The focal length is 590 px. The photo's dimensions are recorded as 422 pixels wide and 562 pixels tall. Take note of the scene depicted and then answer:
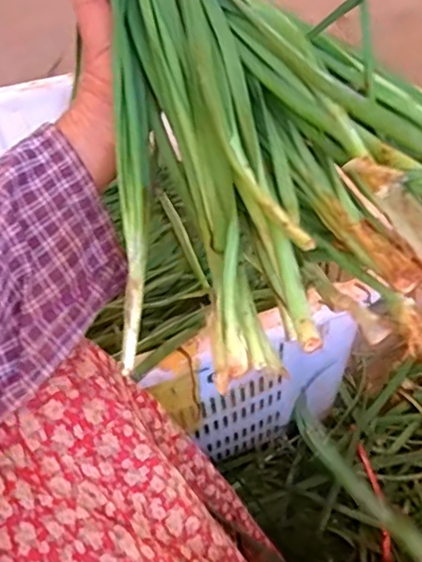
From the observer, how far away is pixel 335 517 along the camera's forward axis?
66.4cm

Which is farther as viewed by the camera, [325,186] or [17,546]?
[17,546]

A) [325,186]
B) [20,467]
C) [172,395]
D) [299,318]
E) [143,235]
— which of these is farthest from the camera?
[172,395]

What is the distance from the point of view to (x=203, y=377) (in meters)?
0.57

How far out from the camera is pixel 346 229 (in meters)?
0.24

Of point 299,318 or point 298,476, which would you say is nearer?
point 299,318

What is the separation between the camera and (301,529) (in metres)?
0.68

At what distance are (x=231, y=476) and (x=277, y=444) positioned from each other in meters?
0.08

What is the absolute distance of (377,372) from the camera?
878 millimetres

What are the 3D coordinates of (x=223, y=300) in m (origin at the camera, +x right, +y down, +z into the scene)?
(0.006, 0.008, 0.241)

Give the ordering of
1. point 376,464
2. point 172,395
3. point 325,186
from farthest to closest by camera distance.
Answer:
1. point 376,464
2. point 172,395
3. point 325,186

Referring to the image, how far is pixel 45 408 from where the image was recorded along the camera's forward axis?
1.178ft

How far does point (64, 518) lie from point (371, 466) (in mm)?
466

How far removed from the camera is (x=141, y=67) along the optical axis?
12.33 inches

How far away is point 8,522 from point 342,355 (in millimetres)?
400

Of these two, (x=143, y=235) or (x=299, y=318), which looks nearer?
(x=299, y=318)

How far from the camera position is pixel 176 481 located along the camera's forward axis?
15.56 inches

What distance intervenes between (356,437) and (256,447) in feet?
0.42

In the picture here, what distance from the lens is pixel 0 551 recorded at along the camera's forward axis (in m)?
0.34

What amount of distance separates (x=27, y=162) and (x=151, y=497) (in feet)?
0.71

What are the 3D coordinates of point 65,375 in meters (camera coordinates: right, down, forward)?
(-0.087, 0.058, 0.372)

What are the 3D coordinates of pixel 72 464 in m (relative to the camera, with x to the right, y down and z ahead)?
(-0.080, 0.108, 0.359)

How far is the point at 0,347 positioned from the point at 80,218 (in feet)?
0.28
